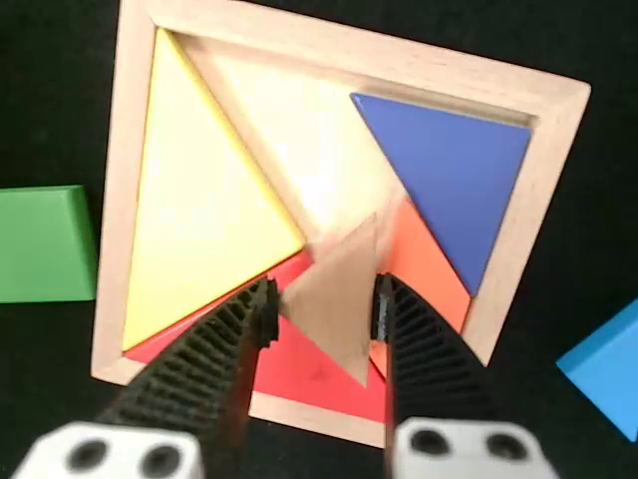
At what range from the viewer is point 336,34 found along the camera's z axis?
121 mm

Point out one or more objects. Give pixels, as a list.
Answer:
- tan triangle [333,315]

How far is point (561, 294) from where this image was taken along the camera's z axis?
139mm

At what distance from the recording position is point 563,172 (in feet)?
0.424

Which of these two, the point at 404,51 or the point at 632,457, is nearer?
the point at 404,51

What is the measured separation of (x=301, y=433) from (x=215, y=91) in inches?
4.56

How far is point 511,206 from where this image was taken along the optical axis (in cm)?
13.0

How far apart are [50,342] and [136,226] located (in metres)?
0.057

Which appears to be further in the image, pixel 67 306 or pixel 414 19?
pixel 67 306

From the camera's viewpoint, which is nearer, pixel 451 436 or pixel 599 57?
pixel 451 436

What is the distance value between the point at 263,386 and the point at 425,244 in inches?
2.75

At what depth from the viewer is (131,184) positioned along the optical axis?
13.3cm

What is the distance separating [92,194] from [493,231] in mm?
121

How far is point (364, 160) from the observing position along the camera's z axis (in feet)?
0.433

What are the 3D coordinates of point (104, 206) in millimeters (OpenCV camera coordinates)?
(-65, -8, 142)

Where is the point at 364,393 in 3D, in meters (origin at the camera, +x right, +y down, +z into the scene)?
(0.016, 0.052, 0.147)

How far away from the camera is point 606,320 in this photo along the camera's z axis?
140 mm

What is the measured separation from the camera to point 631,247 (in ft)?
0.437
